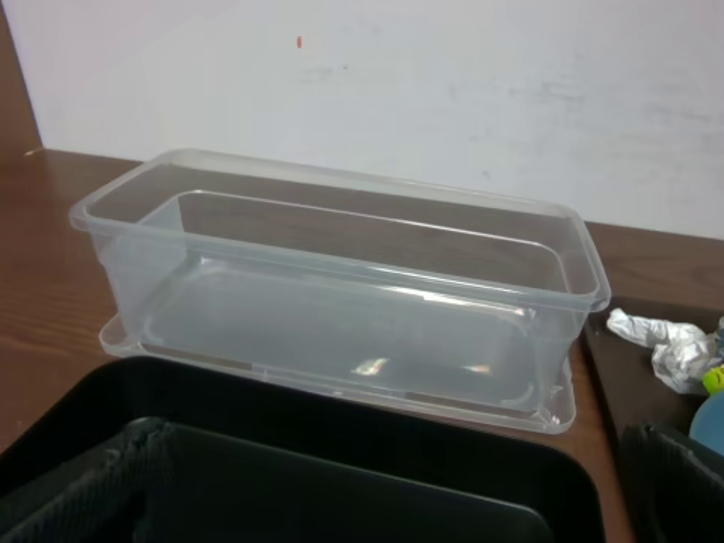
Input: Looking at this photo, is point (671, 193) farther from the camera than point (376, 285)?
A) Yes
B) No
Output: A
Input: Looking at this photo, is point (8, 456) farther from the camera than point (673, 33)?
A) Yes
B) No
Output: B
Input: Looking at this photo, is point (110, 49) farther from the camera than point (230, 448)?
A) No
B) Yes
Output: B
Input: Where along the depth axis is point (216, 98), counting from the camera?
A) 1068 millimetres
B) 618 millimetres
C) 357 millimetres
Output: B
